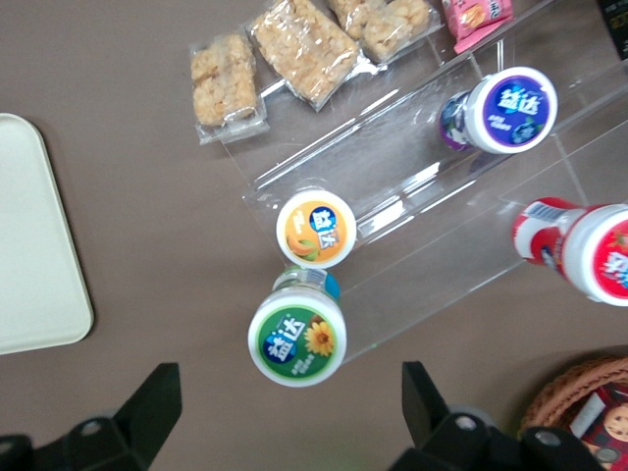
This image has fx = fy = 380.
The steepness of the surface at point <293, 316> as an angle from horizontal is 5°.
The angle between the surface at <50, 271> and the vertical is 89°.
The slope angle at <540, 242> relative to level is 87°.
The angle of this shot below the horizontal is 80°.
